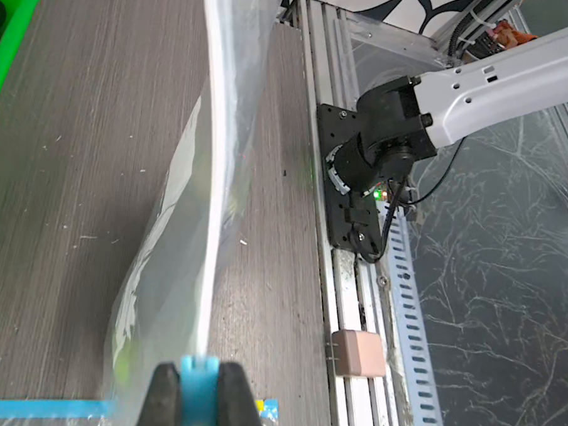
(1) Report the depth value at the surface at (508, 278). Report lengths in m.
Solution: I'd estimate 0.671 metres.
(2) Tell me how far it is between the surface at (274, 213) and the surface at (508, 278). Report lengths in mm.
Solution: It's about 351 millimetres.
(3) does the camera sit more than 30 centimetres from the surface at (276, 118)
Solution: Yes
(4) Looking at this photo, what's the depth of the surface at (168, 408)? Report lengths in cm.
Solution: 8.0 centimetres.
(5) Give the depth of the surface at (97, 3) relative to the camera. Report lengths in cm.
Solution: It's about 49.6 centimetres away.
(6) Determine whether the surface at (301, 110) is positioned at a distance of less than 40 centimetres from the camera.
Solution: No
